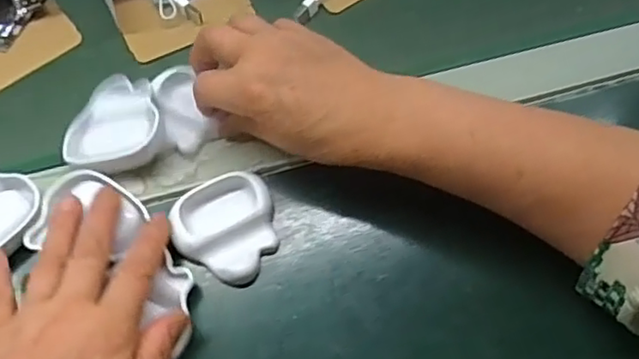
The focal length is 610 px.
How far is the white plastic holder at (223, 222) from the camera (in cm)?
35.9
